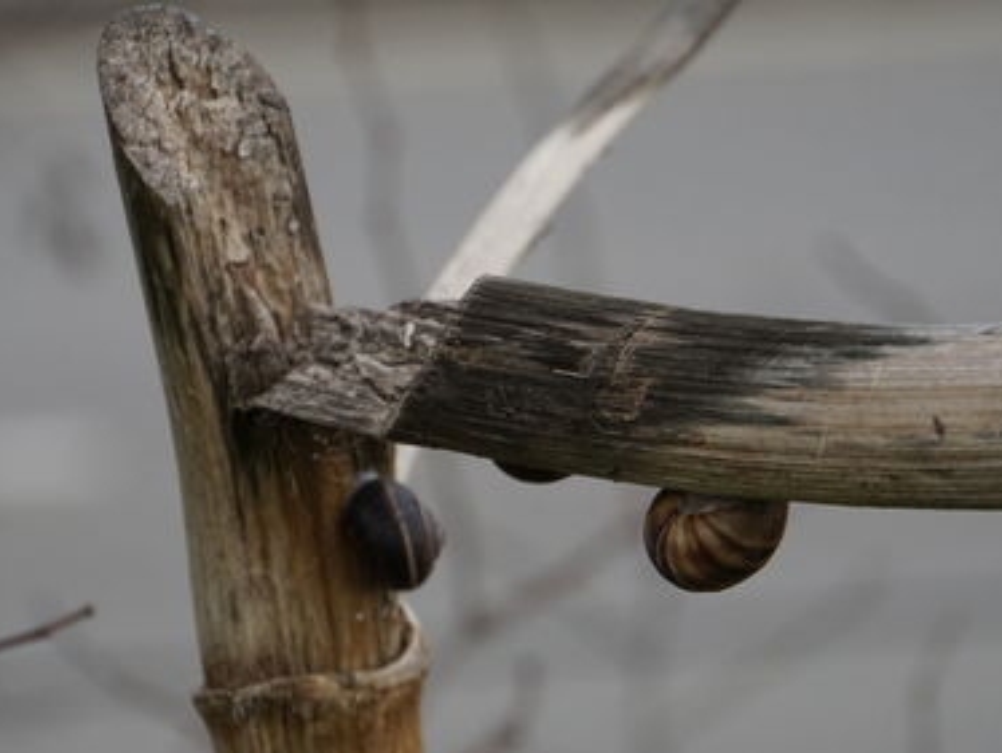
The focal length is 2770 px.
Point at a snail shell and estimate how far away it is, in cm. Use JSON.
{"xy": [711, 537], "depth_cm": 38.2}
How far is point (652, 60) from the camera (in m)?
0.52
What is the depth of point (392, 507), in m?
0.42
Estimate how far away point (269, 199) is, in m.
0.42
